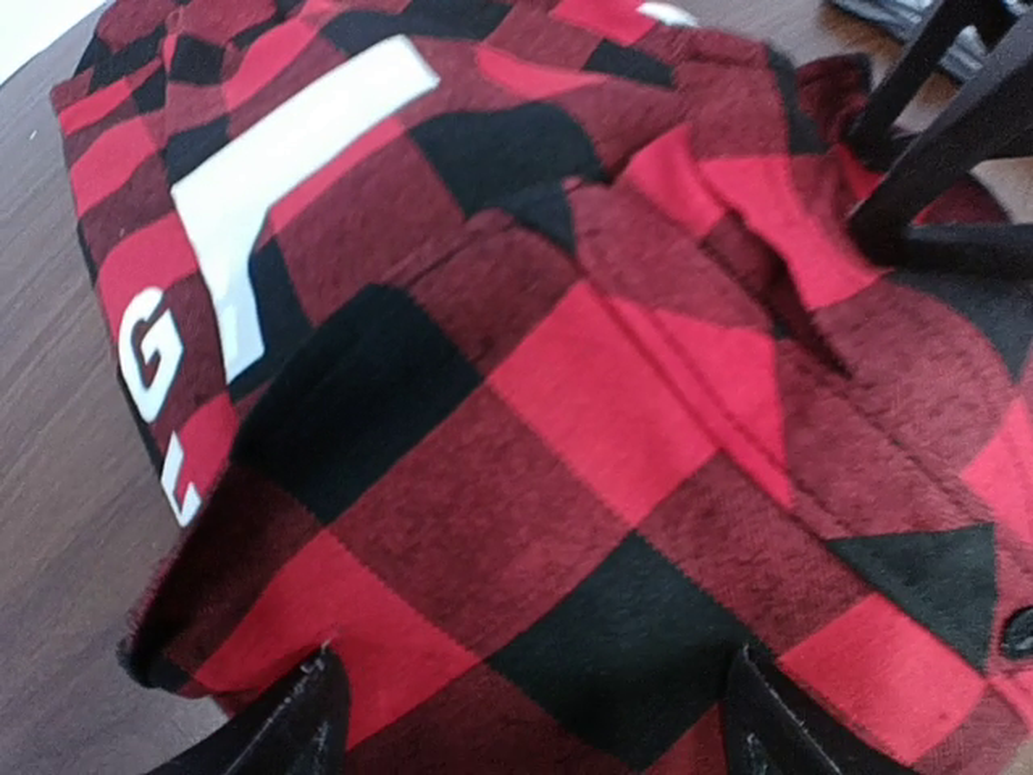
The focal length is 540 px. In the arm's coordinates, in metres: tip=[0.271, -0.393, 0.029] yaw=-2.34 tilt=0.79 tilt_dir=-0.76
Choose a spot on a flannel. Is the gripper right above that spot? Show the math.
Flannel: pixel (578, 418)
Going straight down, the gripper lands at: (535, 685)
Error right in the picture ≈ 0.008 m
Error up in the picture ≈ 0.048 m
Picture right, in the arm's axes = (cos(yaw), sin(yaw)) = (cos(-2.34), sin(-2.34)) = (-0.696, -0.718)
Picture up, in the arm's axes = (-sin(yaw), cos(yaw)) = (0.718, -0.696)
Move = error right × picture right + error up × picture up = 0.008 × (-0.696, -0.718) + 0.048 × (0.718, -0.696) = (0.029, -0.039) m
New position = tip + move = (0.271, -0.393) + (0.029, -0.039) = (0.300, -0.432) m
Distance to move = √(0.029² + (-0.039)²) = 0.049 m
Lined up (within 0.02 m)? 0.049 ≥ 0.02, so no
